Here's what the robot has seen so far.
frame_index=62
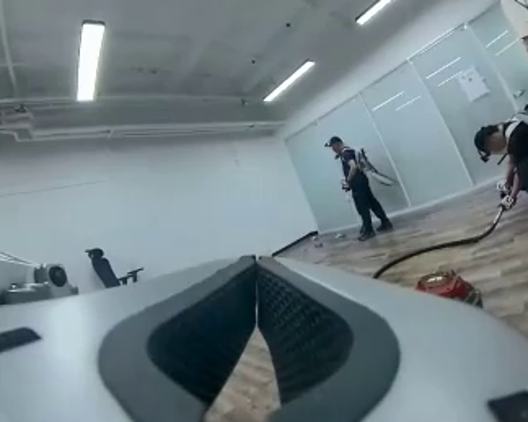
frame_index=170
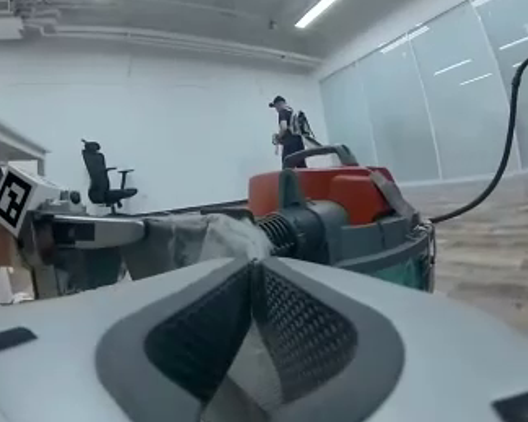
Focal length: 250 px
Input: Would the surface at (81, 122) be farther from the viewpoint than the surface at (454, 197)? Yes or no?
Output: Yes
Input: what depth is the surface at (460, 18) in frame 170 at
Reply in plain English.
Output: The surface at (460, 18) in frame 170 sits 2.25 m from the camera.
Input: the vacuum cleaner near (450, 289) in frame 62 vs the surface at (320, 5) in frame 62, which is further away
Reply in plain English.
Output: Between the surface at (320, 5) in frame 62 and the vacuum cleaner near (450, 289) in frame 62, the one that lies farther from the camera is the surface at (320, 5) in frame 62.
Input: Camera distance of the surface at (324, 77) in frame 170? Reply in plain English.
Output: Seen from the camera, the surface at (324, 77) in frame 170 lies at a depth of 4.77 m.
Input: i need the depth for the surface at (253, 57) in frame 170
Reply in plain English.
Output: The distance between the lens and the surface at (253, 57) in frame 170 is 4.31 m.
